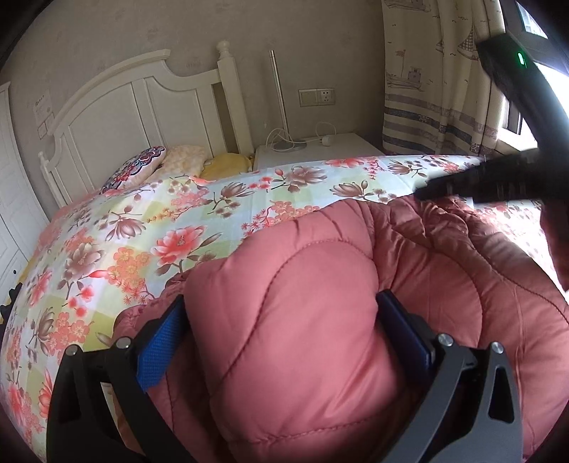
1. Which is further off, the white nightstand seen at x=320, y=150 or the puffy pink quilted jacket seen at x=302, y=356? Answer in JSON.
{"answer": "white nightstand"}
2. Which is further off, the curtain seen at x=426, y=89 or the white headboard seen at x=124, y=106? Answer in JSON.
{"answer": "white headboard"}
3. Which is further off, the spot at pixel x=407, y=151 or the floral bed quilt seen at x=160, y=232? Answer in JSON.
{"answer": "spot at pixel x=407, y=151"}
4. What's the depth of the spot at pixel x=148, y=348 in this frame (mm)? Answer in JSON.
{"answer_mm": 64}
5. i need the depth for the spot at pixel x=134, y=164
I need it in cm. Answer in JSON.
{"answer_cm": 69.6}
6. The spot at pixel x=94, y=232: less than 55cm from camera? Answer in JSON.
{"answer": true}
